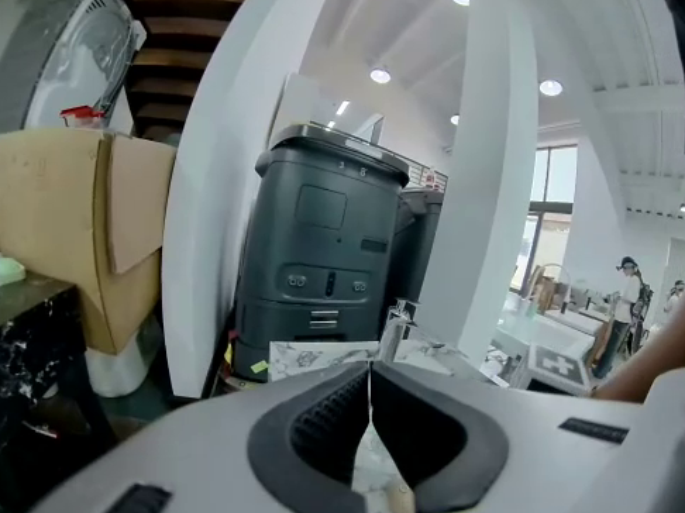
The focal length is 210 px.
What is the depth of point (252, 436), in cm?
4.6
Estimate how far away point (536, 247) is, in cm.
468.2
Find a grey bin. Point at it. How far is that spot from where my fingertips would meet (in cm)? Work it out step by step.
Where the fingertips would meet: at (382, 355), depth ≈ 11.0 cm
Grey bin: at (317, 240), depth ≈ 67.6 cm
Ahead = object depth - fingertip depth = 67.6 - 11.0 = 56.6 cm
Right of the fingertips ≈ -16.9 cm
Down from the fingertips ≈ -11.0 cm
Distance = √(ahead² + right² + down²) = √(56.6² + (-16.9)² + (-11.0)²) = 60.1 cm
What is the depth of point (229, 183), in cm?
69.9
